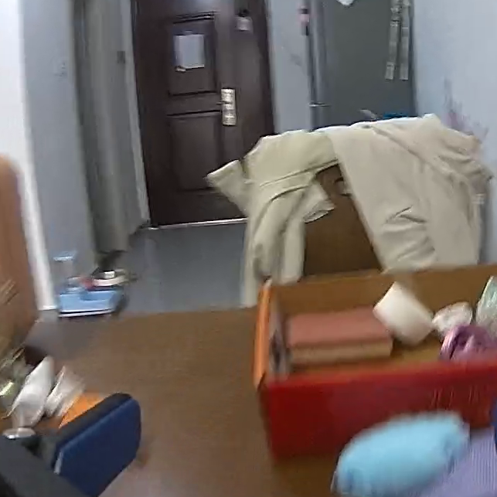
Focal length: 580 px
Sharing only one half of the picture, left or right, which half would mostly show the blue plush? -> right
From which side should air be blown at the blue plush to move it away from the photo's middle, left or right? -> left
